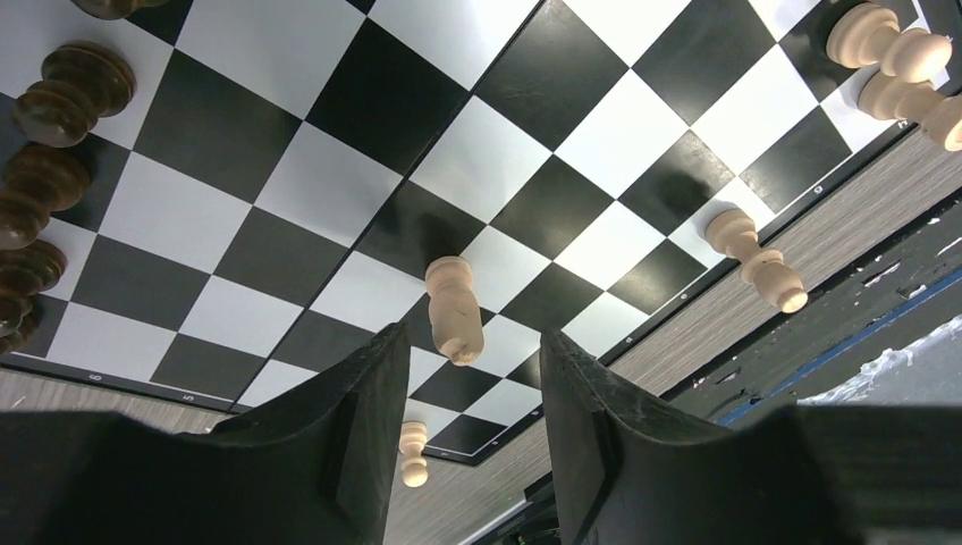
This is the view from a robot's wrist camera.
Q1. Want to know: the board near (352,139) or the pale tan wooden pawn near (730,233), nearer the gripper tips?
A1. board

